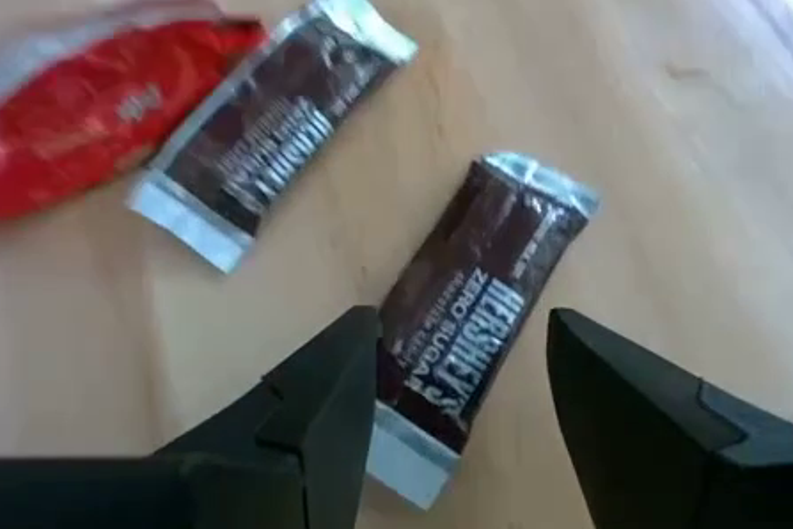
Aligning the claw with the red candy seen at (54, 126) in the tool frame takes 94 mm left and 35 mm up.
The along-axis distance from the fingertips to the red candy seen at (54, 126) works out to 35 mm.
